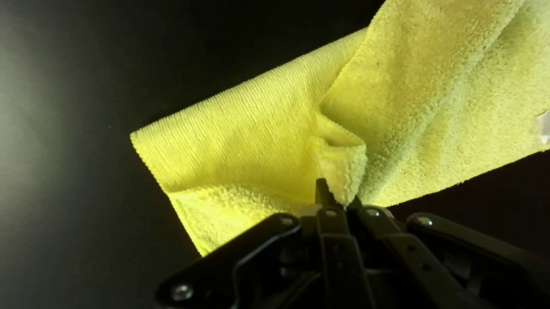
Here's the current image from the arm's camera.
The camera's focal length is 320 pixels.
Camera distance of the rag seen at (x=374, y=103)?
[A] 0.105 metres
[B] 0.185 metres
B
depth from camera for the table seen at (x=77, y=107)
[A] 0.325 metres
[B] 0.108 metres
[C] 0.063 metres
[D] 0.188 metres
D
Give me the range from the camera to the point at (x=110, y=189).
[A] 0.210 metres
[B] 0.116 metres
[C] 0.382 metres
A
